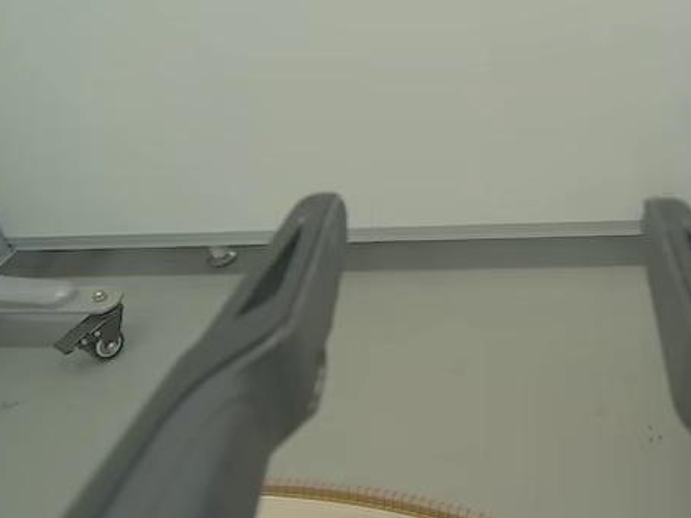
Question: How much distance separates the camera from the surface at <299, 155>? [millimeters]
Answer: 888 millimeters

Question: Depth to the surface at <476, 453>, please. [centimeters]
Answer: 71.6 centimeters

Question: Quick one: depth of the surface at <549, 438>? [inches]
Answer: 27.9 inches

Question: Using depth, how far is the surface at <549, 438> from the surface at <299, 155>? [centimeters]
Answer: 42.1 centimeters

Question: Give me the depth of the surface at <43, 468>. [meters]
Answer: 0.834 meters

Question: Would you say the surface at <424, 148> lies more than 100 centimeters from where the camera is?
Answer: No

